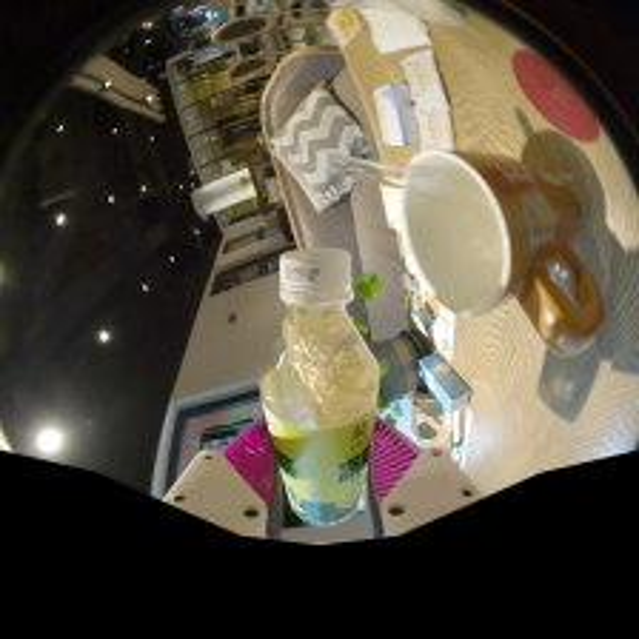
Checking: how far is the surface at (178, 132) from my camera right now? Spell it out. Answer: Three hundred forty-four centimetres.
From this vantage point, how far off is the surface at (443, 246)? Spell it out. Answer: Fourteen centimetres.
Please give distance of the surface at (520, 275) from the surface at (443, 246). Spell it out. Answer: Six centimetres.
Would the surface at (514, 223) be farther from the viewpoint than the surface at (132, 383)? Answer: Nope.
